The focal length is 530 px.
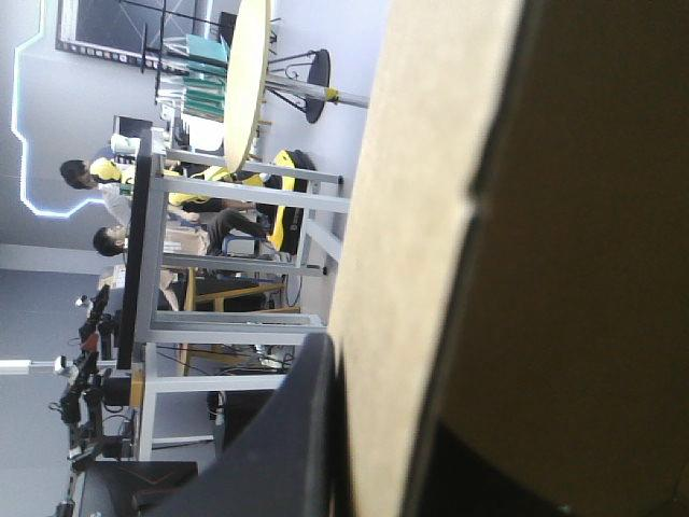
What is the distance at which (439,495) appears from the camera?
0.201 ft

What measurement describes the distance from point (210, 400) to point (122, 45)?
154.46 inches

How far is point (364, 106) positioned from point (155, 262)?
1.311 m

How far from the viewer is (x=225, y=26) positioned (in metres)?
5.038

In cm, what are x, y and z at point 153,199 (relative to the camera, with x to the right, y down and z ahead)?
(-71.9, -12.6, 206.5)

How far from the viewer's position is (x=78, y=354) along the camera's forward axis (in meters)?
2.485

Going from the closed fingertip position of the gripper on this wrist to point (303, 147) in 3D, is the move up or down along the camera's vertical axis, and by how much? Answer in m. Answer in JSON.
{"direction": "up", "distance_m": 0.689}

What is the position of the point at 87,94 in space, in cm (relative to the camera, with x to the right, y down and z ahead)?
(-247.9, -136.0, 529.0)

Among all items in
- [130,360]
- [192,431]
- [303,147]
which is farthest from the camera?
[303,147]

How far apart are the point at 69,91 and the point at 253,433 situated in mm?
5964

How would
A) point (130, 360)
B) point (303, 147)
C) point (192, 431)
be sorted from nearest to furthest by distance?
point (130, 360) < point (192, 431) < point (303, 147)

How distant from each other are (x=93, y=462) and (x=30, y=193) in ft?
13.017

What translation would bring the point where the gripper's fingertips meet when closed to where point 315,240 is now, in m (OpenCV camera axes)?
(-0.148, 0.020, 3.133)

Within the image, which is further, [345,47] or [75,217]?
[75,217]

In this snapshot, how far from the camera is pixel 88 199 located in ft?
17.950

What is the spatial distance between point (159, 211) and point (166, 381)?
68.2 centimetres

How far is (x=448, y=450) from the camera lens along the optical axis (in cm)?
7.2

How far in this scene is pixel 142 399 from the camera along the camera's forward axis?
2193 mm

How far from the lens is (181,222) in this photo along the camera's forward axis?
4946mm

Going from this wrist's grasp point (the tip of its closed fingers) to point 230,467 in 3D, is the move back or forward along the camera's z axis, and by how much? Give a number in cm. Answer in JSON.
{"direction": "back", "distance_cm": 5.1}

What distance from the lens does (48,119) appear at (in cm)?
525.9

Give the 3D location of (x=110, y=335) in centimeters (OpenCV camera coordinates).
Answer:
(-105.2, 47.4, 246.1)

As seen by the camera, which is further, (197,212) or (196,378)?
(197,212)

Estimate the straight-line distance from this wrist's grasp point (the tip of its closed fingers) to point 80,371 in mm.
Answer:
2303

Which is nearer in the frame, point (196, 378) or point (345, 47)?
point (196, 378)

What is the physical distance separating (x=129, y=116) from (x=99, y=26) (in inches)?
34.13

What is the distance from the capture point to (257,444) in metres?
0.075
